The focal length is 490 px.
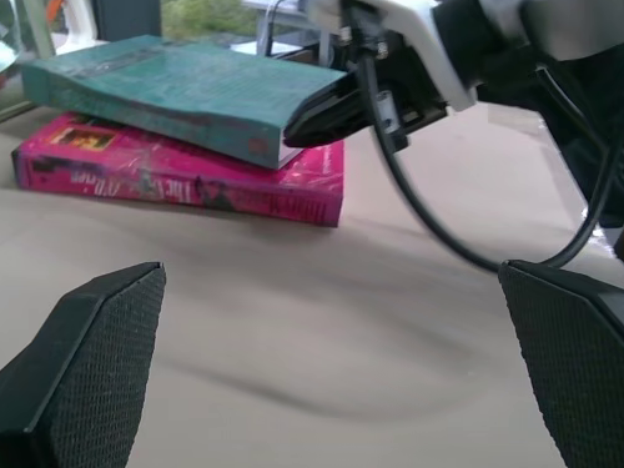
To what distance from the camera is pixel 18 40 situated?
0.40m

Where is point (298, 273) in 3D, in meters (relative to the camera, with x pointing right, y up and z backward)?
(-0.008, -0.024, -0.292)

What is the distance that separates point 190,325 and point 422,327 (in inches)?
4.83

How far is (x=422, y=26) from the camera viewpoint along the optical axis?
250 mm

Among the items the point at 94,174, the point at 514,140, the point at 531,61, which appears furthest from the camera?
the point at 514,140

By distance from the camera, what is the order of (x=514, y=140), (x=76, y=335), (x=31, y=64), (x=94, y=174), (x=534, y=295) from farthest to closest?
1. (x=514, y=140)
2. (x=31, y=64)
3. (x=94, y=174)
4. (x=534, y=295)
5. (x=76, y=335)

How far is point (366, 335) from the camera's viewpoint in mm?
256

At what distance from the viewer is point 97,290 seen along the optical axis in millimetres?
78

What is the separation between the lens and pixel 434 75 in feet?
0.86

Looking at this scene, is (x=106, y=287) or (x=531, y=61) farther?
(x=531, y=61)

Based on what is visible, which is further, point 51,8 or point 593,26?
point 51,8

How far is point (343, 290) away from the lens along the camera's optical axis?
285mm

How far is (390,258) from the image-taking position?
319mm

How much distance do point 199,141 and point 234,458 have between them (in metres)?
0.23

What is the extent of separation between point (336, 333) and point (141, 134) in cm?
22.4

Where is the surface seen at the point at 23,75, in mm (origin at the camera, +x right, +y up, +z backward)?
(-247, 136, -406)

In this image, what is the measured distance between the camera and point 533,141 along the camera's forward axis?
549 millimetres

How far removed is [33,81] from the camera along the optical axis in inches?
15.90

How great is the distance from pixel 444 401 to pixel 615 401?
167mm

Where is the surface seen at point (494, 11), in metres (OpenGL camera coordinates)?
(0.091, 0.111, -0.249)

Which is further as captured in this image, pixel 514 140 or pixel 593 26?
pixel 514 140

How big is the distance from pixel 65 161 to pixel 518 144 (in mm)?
445

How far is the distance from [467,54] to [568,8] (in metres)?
0.05
